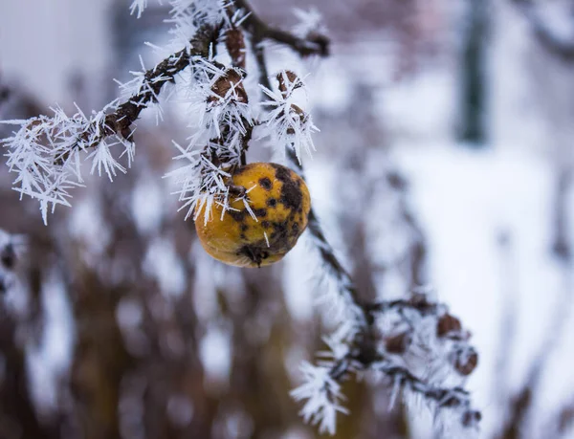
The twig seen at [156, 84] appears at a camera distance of 0.26 metres.
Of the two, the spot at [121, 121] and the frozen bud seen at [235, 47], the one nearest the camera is the spot at [121, 121].
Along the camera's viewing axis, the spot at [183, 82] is 0.26 metres out.
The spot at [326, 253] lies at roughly 0.31 metres from the camera.
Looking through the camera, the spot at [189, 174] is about 0.26 metres away.
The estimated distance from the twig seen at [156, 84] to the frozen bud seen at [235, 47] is 0.05 metres.
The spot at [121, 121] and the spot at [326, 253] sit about 0.10 metres from each other.
